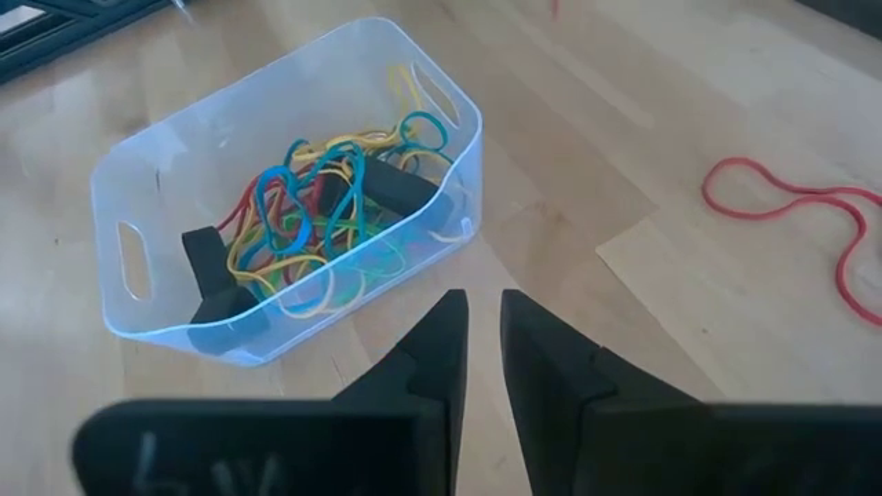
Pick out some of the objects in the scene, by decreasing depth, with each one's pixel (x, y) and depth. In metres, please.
1. clear plastic bin: [182, 172]; 0.286 m
2. blue string: [350, 152]; 0.265 m
3. blue string: [296, 245]; 0.257 m

